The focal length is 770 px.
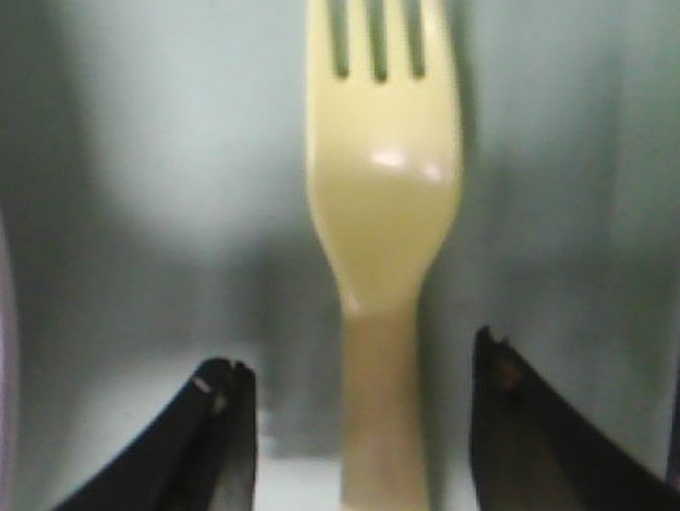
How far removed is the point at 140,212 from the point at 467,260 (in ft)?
0.186

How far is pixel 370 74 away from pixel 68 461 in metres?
0.090

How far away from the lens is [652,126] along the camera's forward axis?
0.121m

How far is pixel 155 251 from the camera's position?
134mm

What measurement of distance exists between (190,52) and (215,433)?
6.3 centimetres

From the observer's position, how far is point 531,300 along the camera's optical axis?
13.2cm

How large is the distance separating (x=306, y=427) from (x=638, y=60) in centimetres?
8.4

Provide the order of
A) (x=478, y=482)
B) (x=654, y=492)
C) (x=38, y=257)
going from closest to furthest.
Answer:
(x=654, y=492) < (x=478, y=482) < (x=38, y=257)

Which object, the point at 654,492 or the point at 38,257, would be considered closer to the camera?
the point at 654,492

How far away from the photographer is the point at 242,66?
0.409 ft

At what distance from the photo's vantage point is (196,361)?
0.139 metres

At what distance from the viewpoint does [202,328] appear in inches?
5.41

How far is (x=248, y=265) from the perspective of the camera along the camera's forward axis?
0.439 ft

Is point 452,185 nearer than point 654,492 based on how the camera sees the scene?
No

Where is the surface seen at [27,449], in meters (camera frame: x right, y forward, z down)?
(-0.057, 0.146, 0.035)

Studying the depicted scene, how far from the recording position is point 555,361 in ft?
0.442

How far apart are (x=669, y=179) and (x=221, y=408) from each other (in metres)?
0.078

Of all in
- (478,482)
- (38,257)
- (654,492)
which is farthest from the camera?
(38,257)

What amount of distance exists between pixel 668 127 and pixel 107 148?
9.1 cm

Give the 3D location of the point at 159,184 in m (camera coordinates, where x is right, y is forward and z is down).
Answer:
(-0.031, 0.131, -0.012)

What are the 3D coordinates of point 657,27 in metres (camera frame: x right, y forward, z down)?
(0.049, 0.118, -0.035)

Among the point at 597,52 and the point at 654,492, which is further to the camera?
the point at 597,52

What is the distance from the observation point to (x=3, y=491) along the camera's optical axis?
130 mm
